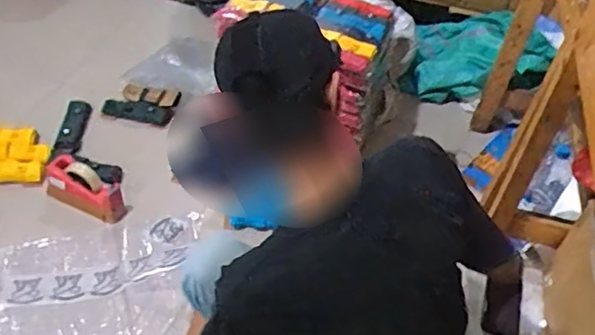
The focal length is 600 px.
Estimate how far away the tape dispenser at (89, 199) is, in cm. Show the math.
Edges: (45, 167), (126, 213)
Physical size ≈ 21.6 cm
Size in pixels = √((126 − 45)² + (213 − 167)²) = 93 px
Depth = focal length × physical size ÷ size in pixels = 600 × 21.6 ÷ 93 = 139.4 cm
